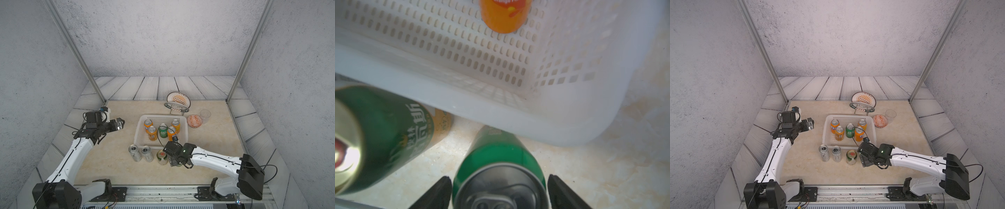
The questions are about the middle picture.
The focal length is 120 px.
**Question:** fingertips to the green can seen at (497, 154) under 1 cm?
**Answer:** No

